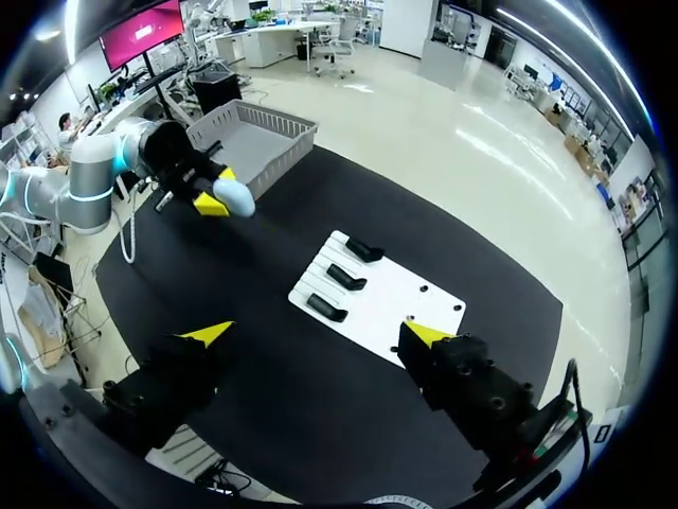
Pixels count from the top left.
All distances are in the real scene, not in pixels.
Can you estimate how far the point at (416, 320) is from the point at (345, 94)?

Straight line: 2.57 meters.

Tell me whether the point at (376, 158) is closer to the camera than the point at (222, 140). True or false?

false

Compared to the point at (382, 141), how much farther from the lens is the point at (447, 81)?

The point at (447, 81) is 0.82 meters farther back.

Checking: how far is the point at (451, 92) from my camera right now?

2.42 meters from the camera.

